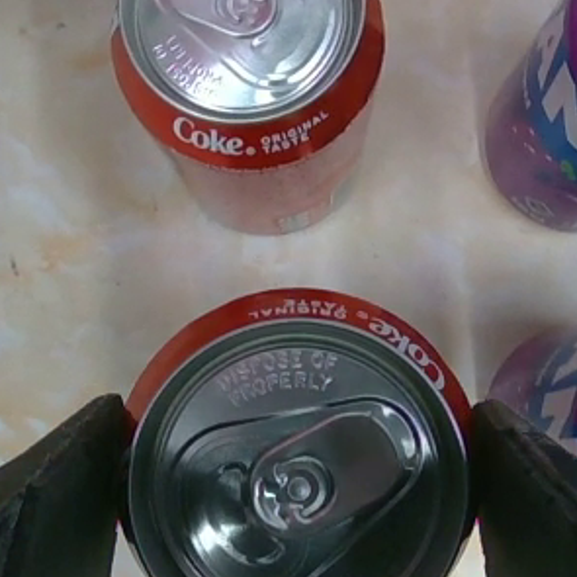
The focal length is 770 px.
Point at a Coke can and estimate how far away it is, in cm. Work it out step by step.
Location: (245, 45)
Edges: (115, 25), (372, 87)
Span in pixels = sqrt((372 - 115)^2 + (87 - 25)^2) = 264 px
Physical span: about 5.8 cm
Distance from the camera = focal length * physical span / span in pixels = 770 * 5.8 / 264 = 16.9 cm
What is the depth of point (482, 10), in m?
0.282
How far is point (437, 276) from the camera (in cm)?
27.5
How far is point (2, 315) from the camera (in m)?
0.277
